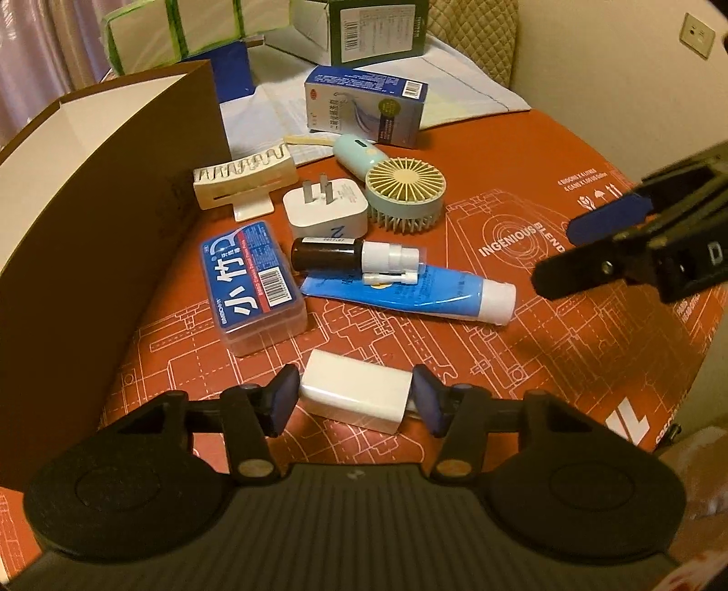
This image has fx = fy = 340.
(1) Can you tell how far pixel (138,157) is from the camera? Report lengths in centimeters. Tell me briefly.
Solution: About 18 cm from the camera.
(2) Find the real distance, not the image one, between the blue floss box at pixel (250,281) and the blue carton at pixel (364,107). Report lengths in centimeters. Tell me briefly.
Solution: Roughly 21 cm in a straight line.
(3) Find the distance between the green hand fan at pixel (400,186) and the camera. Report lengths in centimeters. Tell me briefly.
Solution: Maybe 24 cm.
